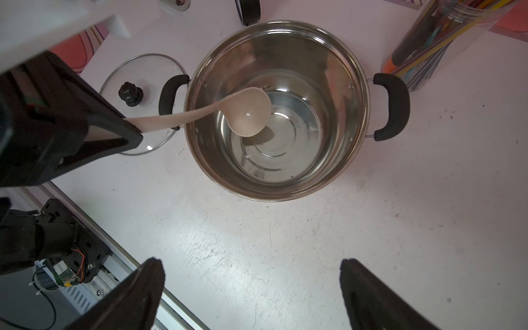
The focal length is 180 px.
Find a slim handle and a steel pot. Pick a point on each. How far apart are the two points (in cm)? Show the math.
Slim handle: at (393, 84), depth: about 23.7 cm
Steel pot: at (285, 57), depth: about 33.3 cm
Gap in the image plane: about 14.9 cm
Depth gap = 33.3 - 23.7 = 9.6 cm
Straight-line distance = sqrt(gap in the image plane^2 + depth gap^2) = sqrt(14.9^2 + 9.6^2) = 17.7 cm
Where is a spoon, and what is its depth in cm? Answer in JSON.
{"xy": [244, 107], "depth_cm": 34.2}
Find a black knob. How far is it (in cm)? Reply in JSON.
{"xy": [131, 93], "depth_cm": 39.9}
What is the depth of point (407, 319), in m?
0.062
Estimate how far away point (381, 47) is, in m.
0.385
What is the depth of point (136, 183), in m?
0.410
